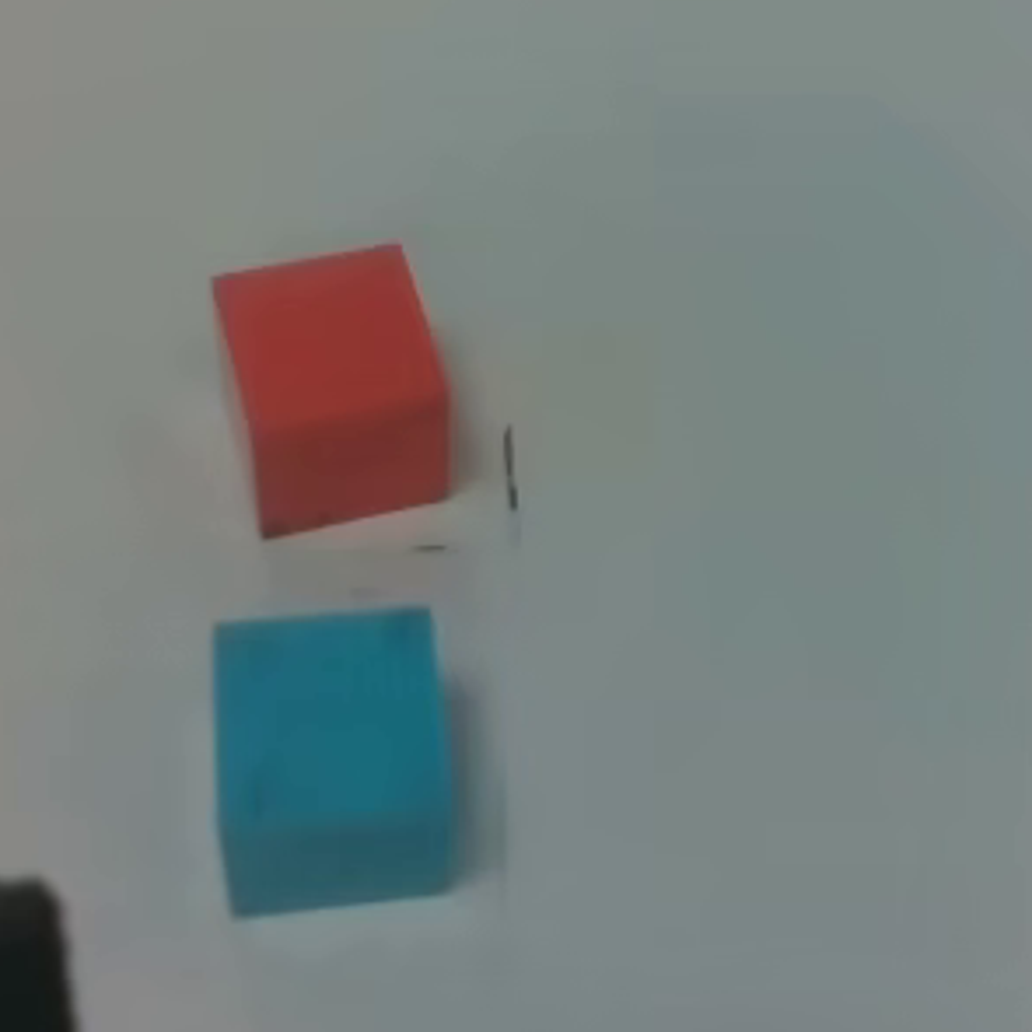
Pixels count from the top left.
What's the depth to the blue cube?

Depth: 15 in.

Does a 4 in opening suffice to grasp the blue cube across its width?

Yes

